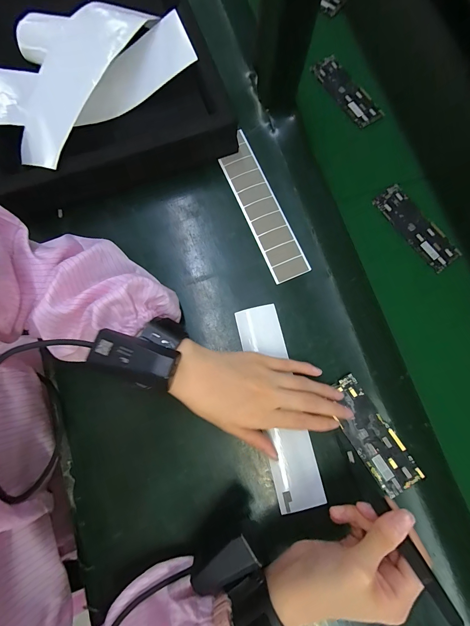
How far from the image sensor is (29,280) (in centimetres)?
26.2

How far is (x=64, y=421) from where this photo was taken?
31.8 centimetres

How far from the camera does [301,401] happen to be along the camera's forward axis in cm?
28.1

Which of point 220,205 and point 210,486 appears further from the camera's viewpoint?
point 220,205

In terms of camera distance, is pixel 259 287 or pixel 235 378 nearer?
pixel 235 378

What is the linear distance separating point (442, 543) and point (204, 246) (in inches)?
15.96

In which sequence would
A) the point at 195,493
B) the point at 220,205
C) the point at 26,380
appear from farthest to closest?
the point at 220,205, the point at 195,493, the point at 26,380

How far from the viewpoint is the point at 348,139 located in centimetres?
38.9

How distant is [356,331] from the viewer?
0.332 metres

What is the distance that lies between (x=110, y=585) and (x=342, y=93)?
648 mm

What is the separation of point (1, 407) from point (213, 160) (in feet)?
1.148

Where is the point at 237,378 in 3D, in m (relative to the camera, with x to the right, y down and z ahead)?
(0.002, 0.062, 0.272)

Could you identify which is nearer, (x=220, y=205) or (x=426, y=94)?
(x=220, y=205)

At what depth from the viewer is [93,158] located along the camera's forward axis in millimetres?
323

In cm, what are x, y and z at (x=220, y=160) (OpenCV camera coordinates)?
(-1.8, -19.9, 37.4)

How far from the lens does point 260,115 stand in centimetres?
38.4

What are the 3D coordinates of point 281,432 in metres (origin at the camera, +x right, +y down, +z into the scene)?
(0.051, 0.130, 0.312)

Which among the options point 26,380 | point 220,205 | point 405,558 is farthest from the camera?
point 220,205

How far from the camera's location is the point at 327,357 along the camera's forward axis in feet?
1.074

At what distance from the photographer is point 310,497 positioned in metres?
0.299

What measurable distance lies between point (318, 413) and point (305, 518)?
0.377ft

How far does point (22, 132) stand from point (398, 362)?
523 mm

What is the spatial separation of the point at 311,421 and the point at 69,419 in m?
0.263
